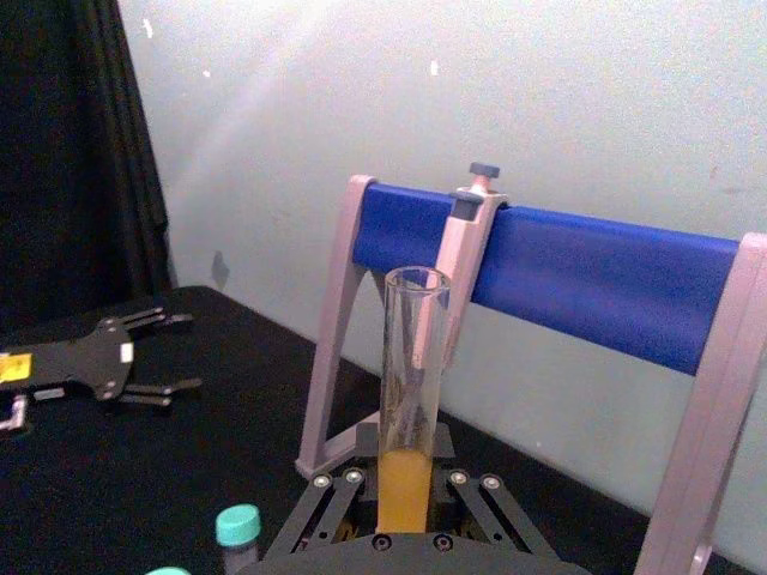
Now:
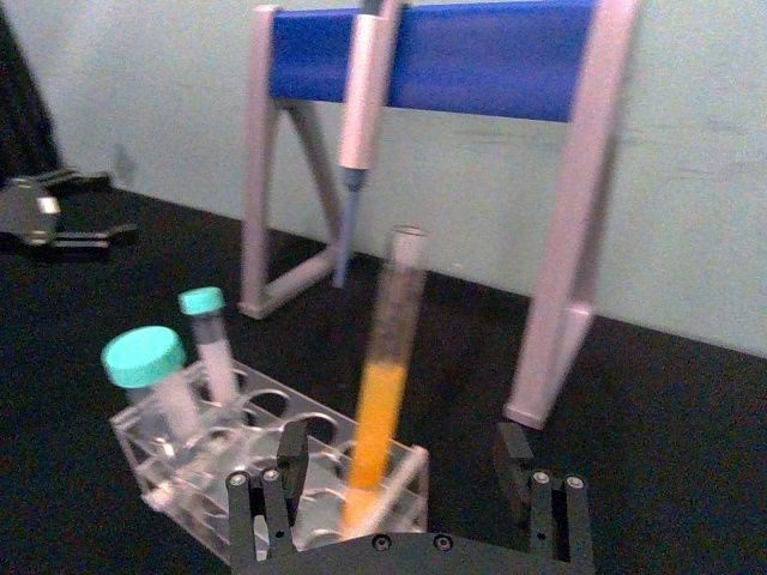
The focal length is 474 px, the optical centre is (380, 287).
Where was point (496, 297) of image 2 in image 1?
[583, 499]
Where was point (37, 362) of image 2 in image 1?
[87, 500]
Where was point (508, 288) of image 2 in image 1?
[598, 487]
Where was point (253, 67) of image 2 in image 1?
[340, 234]
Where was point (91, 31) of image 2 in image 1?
[212, 157]
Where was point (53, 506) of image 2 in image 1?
out of view
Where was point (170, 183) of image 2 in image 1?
[257, 296]
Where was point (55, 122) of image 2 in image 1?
[170, 223]
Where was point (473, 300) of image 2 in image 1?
[554, 498]
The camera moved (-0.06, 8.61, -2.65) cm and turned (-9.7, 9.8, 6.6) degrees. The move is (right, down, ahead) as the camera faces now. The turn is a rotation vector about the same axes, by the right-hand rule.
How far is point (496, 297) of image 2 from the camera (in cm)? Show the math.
Match in image 1: (583, 499)
Lens distortion: small
Without the rotation = (583, 499) rotated by (9.7, -9.8, -6.6) degrees = (501, 383)
Shift in y = 383 - 297 = 86 px
Pixels from centre = 383 - 287 = 96 px
Depth = (focal length · move down - pixels from centre · move ahead) / shift = (474 · 8.61 - 96 · (-2.65)) / 86 = (4081.14 - (-254.4)) / 86 = 4335.54 / 86 = 50.4 cm
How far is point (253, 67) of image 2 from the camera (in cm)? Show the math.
Match in image 1: (340, 234)
Lens distortion: small
Without the rotation = (340, 234) rotated by (9.7, -9.8, -6.6) degrees = (242, 158)
Shift in y = 158 - 67 = 91 px
Pixels from centre = 158 - 287 = -129 px
Depth = (focal length · move down - pixels from centre · move ahead) / shift = (474 · 8.61 - (-129) · (-2.65)) / 91 = (4081.14 - 341.85) / 91 = 3739.29 / 91 = 41.1 cm
